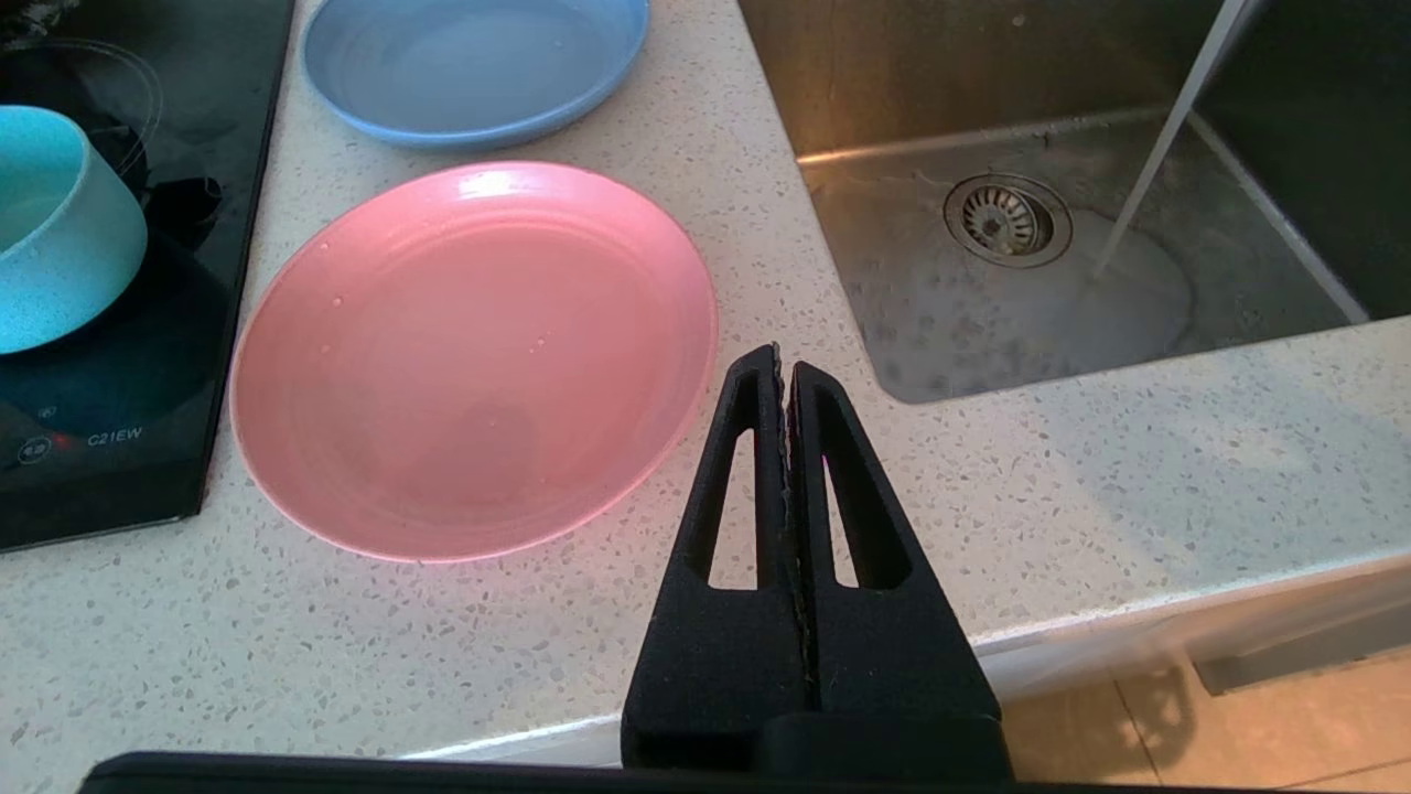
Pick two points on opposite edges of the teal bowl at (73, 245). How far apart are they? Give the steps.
Actual size ≈ 9.0 cm
Edge pixels: (73, 121), (73, 330)
Apparent size = 330 - 121 = 209 px
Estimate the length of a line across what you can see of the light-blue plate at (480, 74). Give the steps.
Actual size ≈ 17.4 cm
Edge pixels: (308, 74), (625, 74)
Apparent size = 625 - 308 = 317 px
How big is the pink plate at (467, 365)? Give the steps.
Actual size ≈ 19.7 cm
Edge pixels: (248, 465), (701, 260)
Apparent size = sqrt((701 - 248)^2 + (465 - 260)^2) = 497 px
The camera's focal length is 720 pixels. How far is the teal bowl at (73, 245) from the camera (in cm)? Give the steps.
Depth = focal length * actual size / apparent size = 720 * 9.0 / 209 = 31.0 cm
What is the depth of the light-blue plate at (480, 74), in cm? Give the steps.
Depth = focal length * actual size / apparent size = 720 * 17.4 / 317 = 39.5 cm
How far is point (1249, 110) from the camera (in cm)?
68.7
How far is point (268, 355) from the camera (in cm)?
30.0
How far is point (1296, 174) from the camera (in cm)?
65.2
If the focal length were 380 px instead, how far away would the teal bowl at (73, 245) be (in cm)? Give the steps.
Depth = focal length * actual size / apparent size = 380 * 9.0 / 209 = 16.4 cm
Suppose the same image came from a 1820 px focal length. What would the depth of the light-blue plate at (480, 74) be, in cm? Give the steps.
Depth = focal length * actual size / apparent size = 1820 * 17.4 / 317 = 99.9 cm
